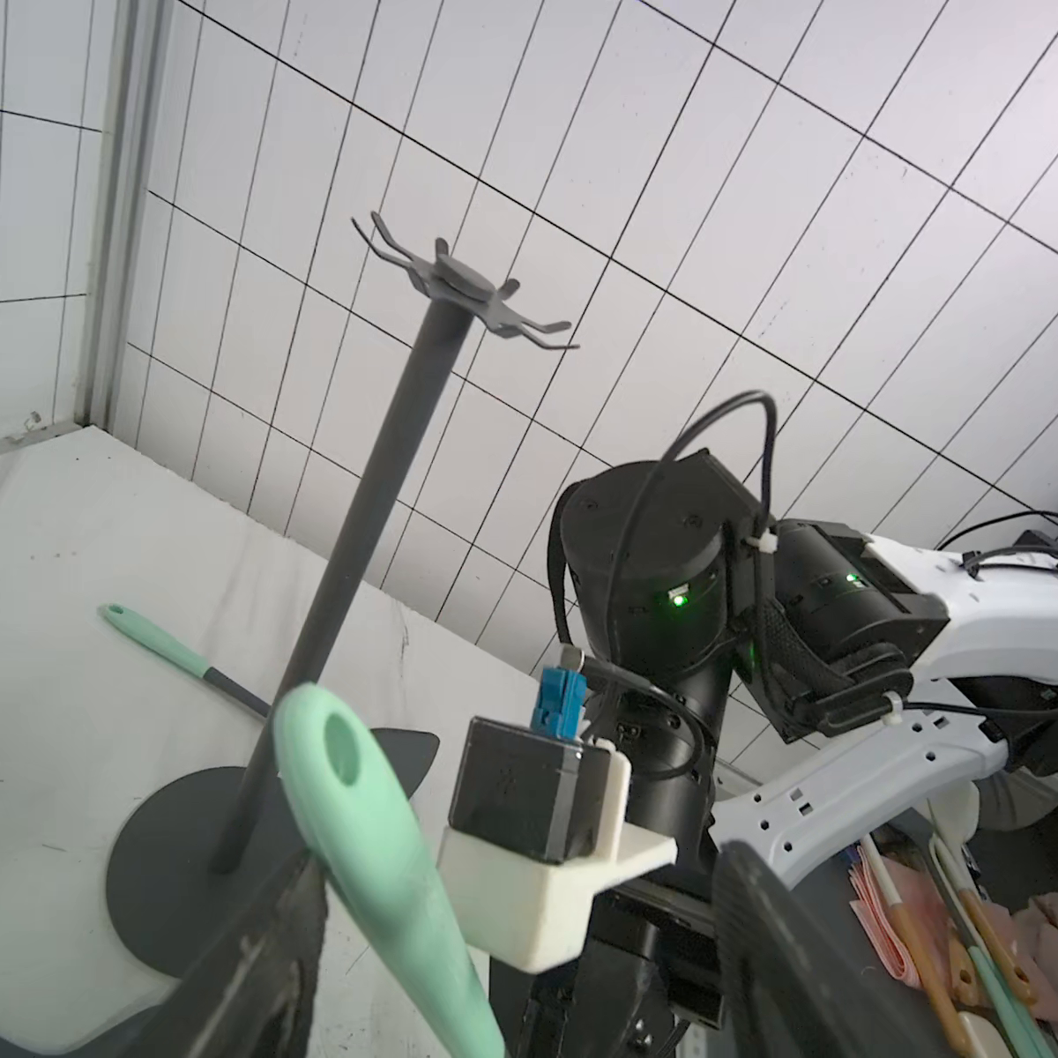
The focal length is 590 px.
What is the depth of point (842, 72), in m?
0.482
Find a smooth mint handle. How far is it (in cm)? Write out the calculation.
Pixel: (136, 626)
Opposite edges: (104, 605), (205, 673)
Size in pixels = sqrt((205 - 104)^2 + (673 - 605)^2) = 122 px
Physical size ≈ 10.5 cm
Depth = focal length * physical size / size in pixels = 590 * 10.5 / 122 = 50.8 cm
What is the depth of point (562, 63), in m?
0.513
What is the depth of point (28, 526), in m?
0.542
